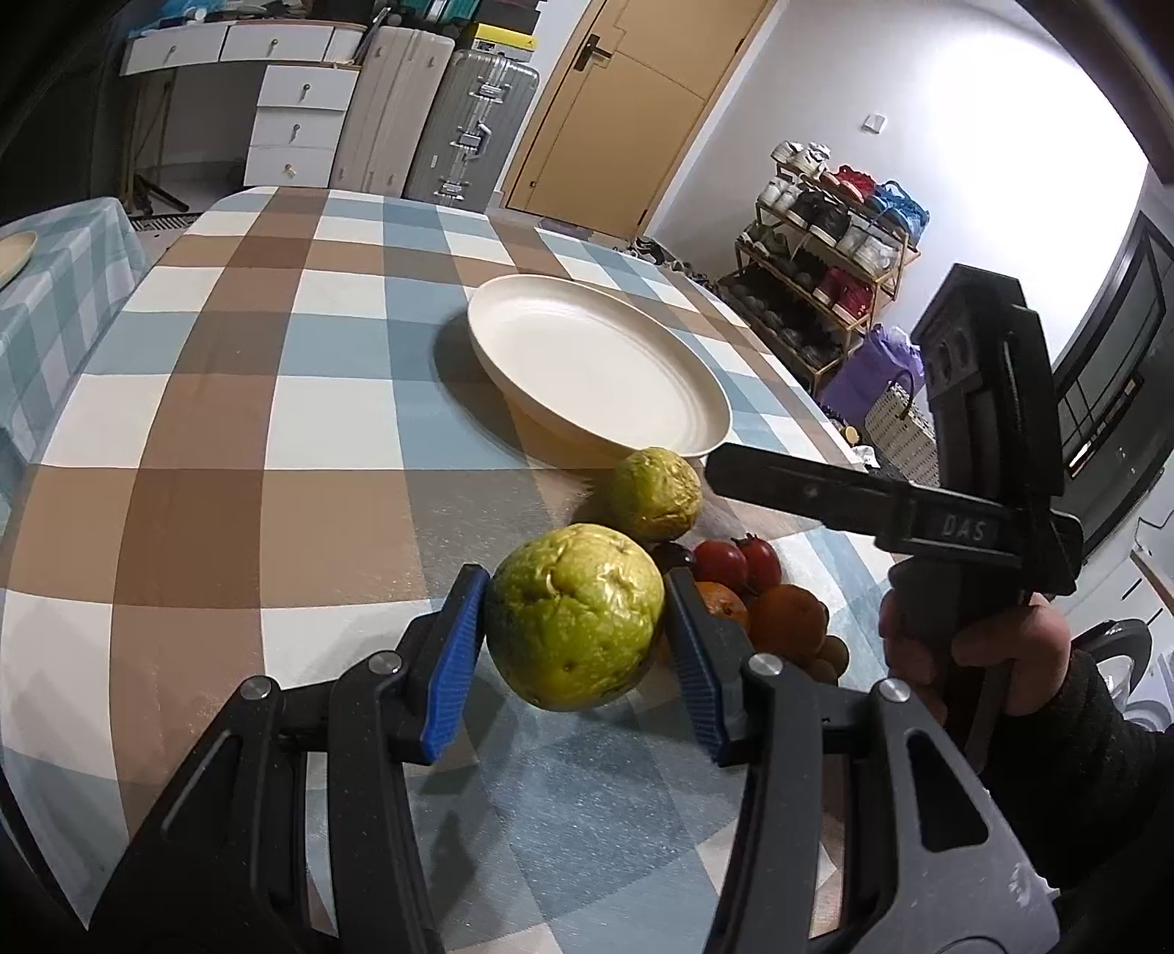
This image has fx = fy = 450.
[request] Give me the direct distance from the wrinkled green fruit seen at x=577, y=601 to the cream plate seen at x=580, y=359. I need it in mm. Just the number.
[reply] 285
[request] Seen from the camera, which is farther off, the wrinkled green fruit seen at x=577, y=601 or the cream plate seen at x=580, y=359?
[reply] cream plate
[request] Looking at the picture, what's the actual width of the wrinkled green fruit seen at x=577, y=601 in mm? Just the number.
[reply] 42
